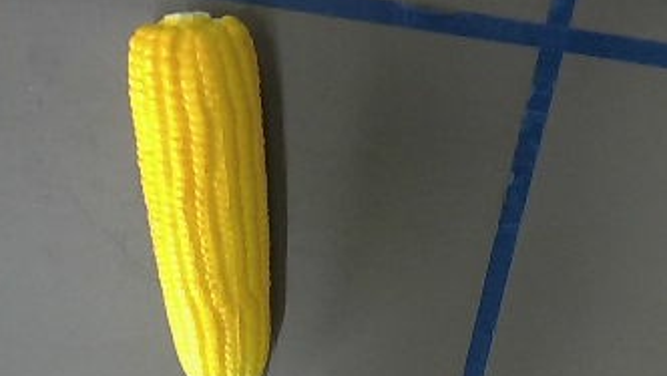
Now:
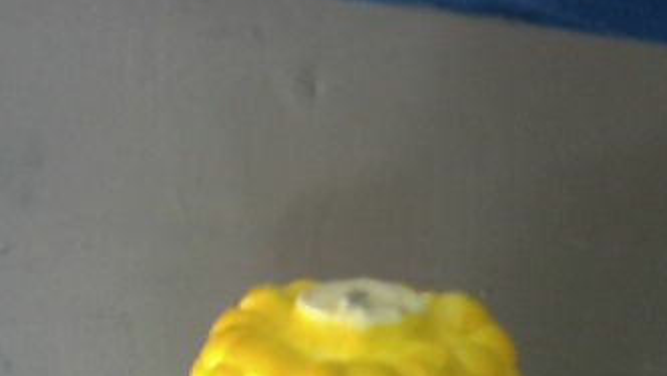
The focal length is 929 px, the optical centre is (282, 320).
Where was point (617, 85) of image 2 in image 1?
[297, 30]
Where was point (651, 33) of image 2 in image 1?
[308, 8]
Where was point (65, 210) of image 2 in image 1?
[67, 84]
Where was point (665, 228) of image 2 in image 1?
[326, 93]
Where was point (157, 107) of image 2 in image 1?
[107, 38]
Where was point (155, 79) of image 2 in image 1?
[106, 26]
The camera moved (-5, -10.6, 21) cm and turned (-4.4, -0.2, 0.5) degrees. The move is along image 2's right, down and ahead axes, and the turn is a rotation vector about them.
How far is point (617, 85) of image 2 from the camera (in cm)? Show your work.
Same point in image 1: (297, 30)
Lens distortion: small
With the camera's turn undone = (297, 30) rotated by (4.4, 0.2, -0.5) degrees = (298, -51)
Shift in x = 298 − 617 = -319 px
Pixels from centre = 298 − 282 = 16 px
Depth = (focal length × move right − pixels from centre × move ahead) ÷ shift = (929 × (-5) − 16 × 21) ÷ (-319) = (-4645 − 336) ÷ (-319) = -4981 ÷ (-319) = 15.6 cm
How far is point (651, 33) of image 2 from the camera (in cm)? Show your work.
Same point in image 1: (308, 8)
Lens distortion: small
With the camera's turn undone = (308, 8) rotated by (4.4, 0.2, -0.5) degrees = (309, -74)
Shift in x = 309 − 651 = -342 px
Pixels from centre = 309 − 282 = 27 px
Depth = (focal length × move right − pixels from centre × move ahead) ÷ shift = (929 × (-5) − 27 × 21) ÷ (-342) = (-4645 − 567) ÷ (-342) = -5212 ÷ (-342) = 15.2 cm
